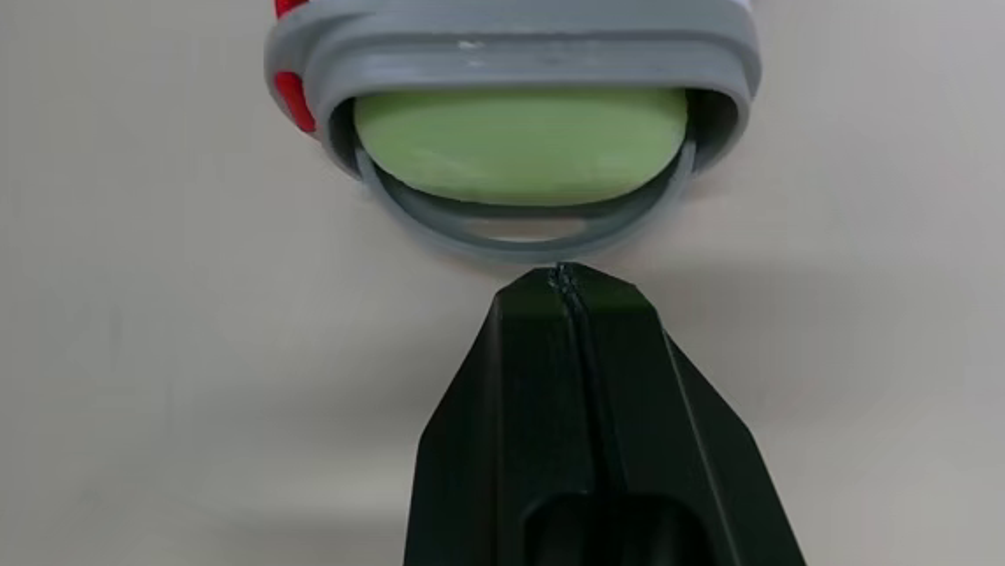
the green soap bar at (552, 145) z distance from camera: 9.5 cm
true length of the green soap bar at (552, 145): 4.5 cm
